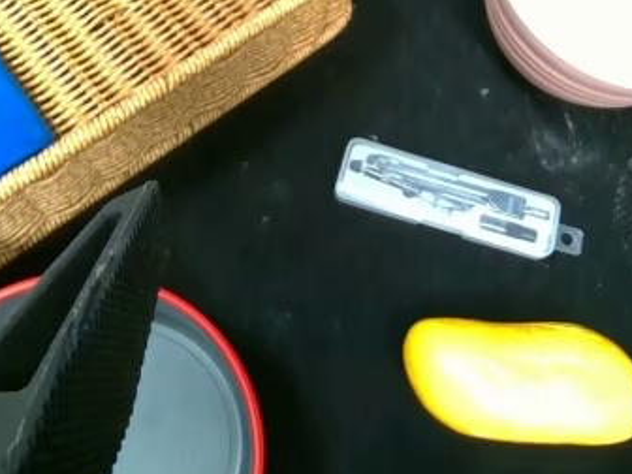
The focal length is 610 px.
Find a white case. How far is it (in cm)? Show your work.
Position in the image: (397, 185)
Edges: (340, 167), (582, 238)
Size in the image = √((582 - 340)² + (238 - 167)²) = 252 px
Actual size ≈ 14.6 cm
Distance from the camera = focal length · actual size / size in the image = 610 · 14.6 / 252 = 35.3 cm
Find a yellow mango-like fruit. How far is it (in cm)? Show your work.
Position in the image: (531, 382)
Edges: (523, 440), (527, 324)
Size in the image = √((527 - 523)² + (440 - 324)²) = 116 px
Actual size ≈ 5.4 cm
Distance from the camera = focal length · actual size / size in the image = 610 · 5.4 / 116 = 28.4 cm
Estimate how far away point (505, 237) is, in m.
0.334
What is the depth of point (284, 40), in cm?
32.3
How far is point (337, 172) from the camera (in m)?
0.343
